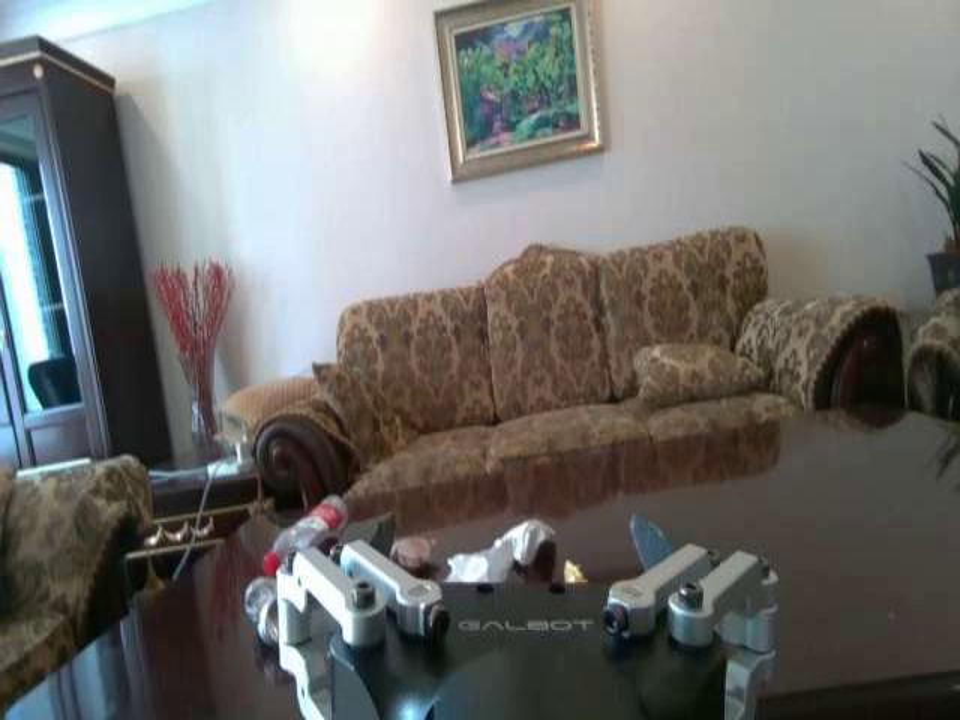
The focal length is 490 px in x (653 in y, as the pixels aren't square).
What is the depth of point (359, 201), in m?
2.602
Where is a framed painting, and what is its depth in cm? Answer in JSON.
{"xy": [518, 66], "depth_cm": 247.7}
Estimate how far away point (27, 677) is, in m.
1.035
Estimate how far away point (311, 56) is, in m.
2.561
